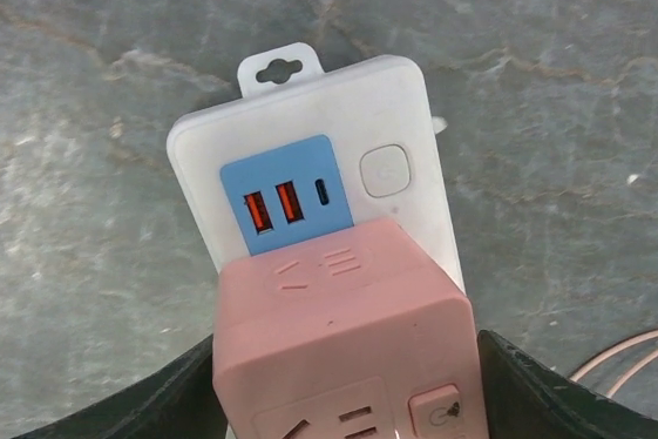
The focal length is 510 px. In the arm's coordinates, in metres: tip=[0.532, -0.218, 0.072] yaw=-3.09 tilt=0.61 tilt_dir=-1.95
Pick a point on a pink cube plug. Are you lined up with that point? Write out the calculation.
Pink cube plug: pixel (343, 375)
Spot straight below the gripper: (354, 345)
Error right in the picture: about -0.012 m
Error up in the picture: about 0.011 m (as if seen from straight overhead; perspective puts the point's pixel below the landing spot)
Picture right, in the arm's axes = (cos(yaw), sin(yaw)) = (cos(-3.09), sin(-3.09)) = (-0.999, -0.052)
Picture up, in the arm's axes = (-sin(yaw), cos(yaw)) = (0.052, -0.999)
Move = error right * picture right + error up * picture up = -0.012 * (-0.999, -0.052) + 0.011 * (0.052, -0.999) = (0.013, -0.010) m
Target = tip + move = (0.532, -0.218) + (0.013, -0.010) = (0.545, -0.228) m
Distance to move = sqrt(0.013^2 + (-0.010)^2) = 0.016 m
Lined up (within 0.02 m)? 0.016 < 0.02, so yes
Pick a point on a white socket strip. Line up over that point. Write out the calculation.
White socket strip: pixel (325, 129)
Spot straight below the gripper: (354, 345)
Error right in the picture: about -0.002 m
Error up in the picture: about 0.060 m
Picture right, in the arm's axes = (cos(yaw), sin(yaw)) = (cos(-3.09), sin(-3.09)) = (-0.999, -0.052)
Picture up, in the arm's axes = (-sin(yaw), cos(yaw)) = (0.052, -0.999)
Move = error right * picture right + error up * picture up = -0.002 * (-0.999, -0.052) + 0.060 * (0.052, -0.999) = (0.005, -0.060) m
Target = tip + move = (0.532, -0.218) + (0.005, -0.060) = (0.537, -0.278) m
Distance to move = sqrt(0.005^2 + (-0.060)^2) = 0.060 m
Already lined up (within 0.02 m)? 0.060 >= 0.02, so no
